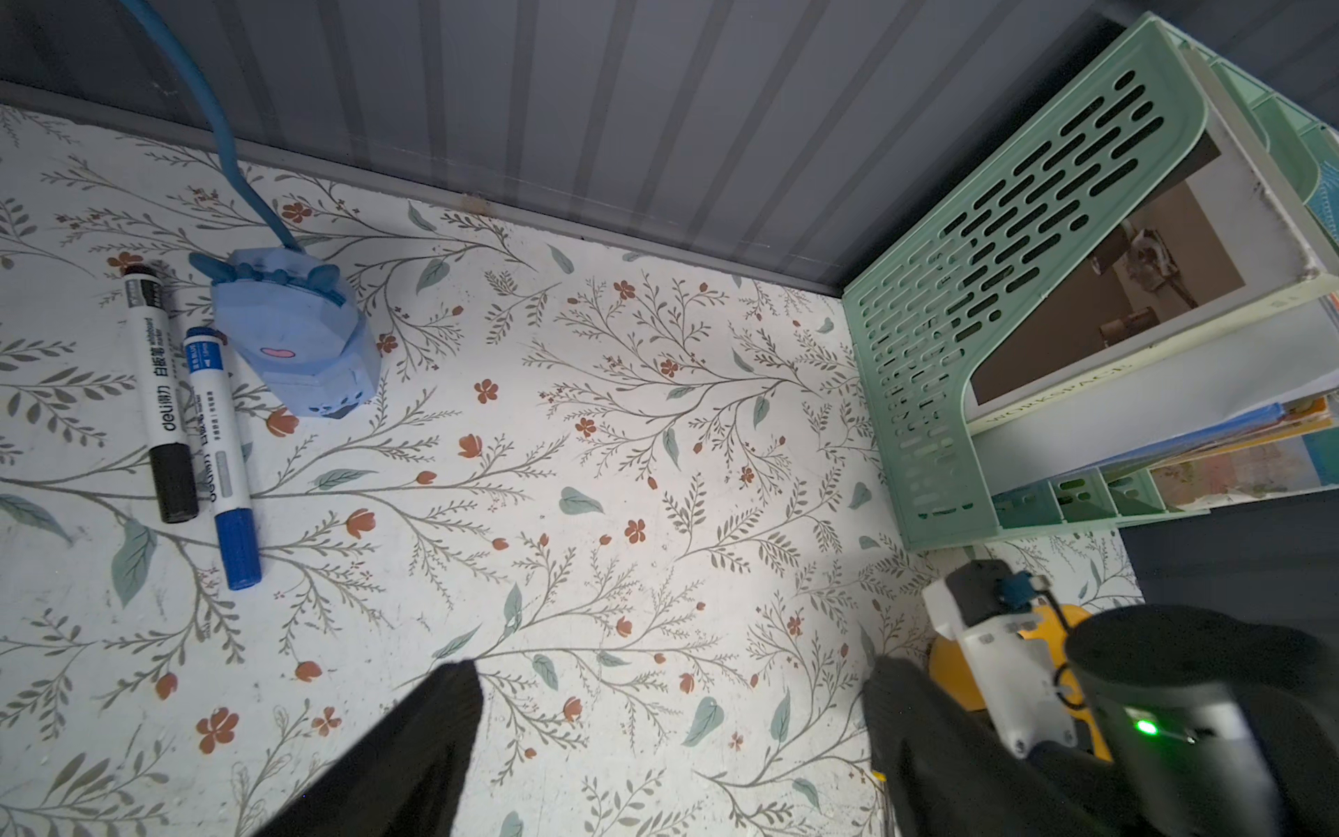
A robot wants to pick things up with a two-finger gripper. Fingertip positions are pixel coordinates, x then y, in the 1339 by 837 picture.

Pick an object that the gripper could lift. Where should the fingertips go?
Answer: [[194, 321], [377, 317]]

